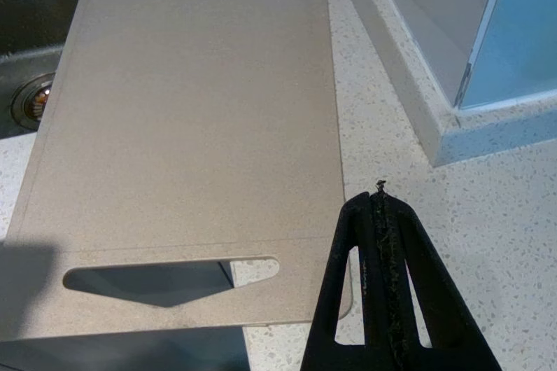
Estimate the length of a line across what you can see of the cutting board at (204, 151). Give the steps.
Actual size: about 24.2 cm
Edges: (29, 161), (339, 144)
Size in pixels = sqrt((339 - 29)^2 + (161 - 144)^2) = 310 px
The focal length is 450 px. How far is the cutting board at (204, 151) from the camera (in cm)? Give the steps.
Depth = focal length * actual size / size in pixels = 450 * 24.2 / 310 = 35.1 cm
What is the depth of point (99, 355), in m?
0.642
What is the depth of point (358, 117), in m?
0.362
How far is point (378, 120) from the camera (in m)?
0.361
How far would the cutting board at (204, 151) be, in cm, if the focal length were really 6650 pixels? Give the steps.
Depth = focal length * actual size / size in pixels = 6650 * 24.2 / 310 = 519.1 cm
